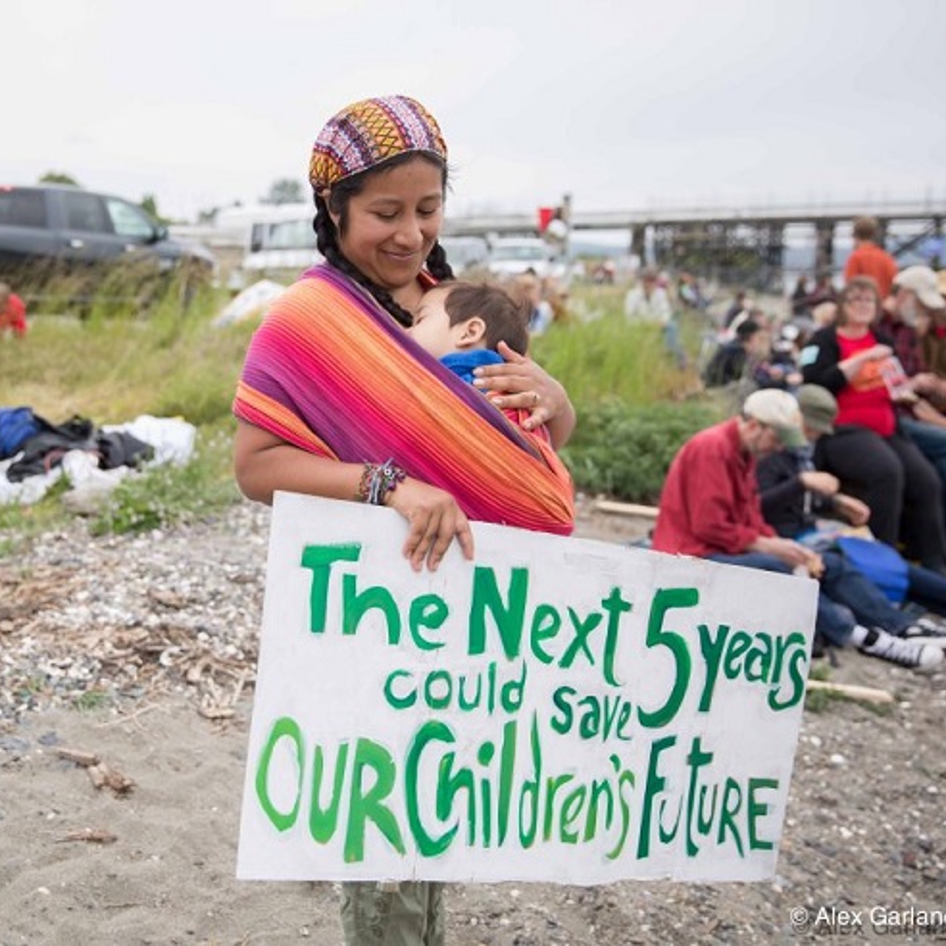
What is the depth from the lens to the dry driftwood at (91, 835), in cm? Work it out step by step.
Edge pixels: (59, 836), (116, 841)
Actual size across the view ≈ 15.9 cm
Size in pixels = √((116 - 59)² + (841 - 836)²) = 57 px
Focal length ≈ 1130 px
Distance = focal length · actual size / size in pixels = 1130 · 15.9 / 57 = 315.2 cm
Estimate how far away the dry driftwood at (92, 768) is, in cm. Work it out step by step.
Edge pixels: (60, 747), (128, 795)
Actual size across the view ≈ 25.0 cm
Size in pixels = √((128 - 60)² + (795 - 747)²) = 83 px
Distance = focal length · actual size / size in pixels = 1130 · 25.0 / 83 = 340.4 cm
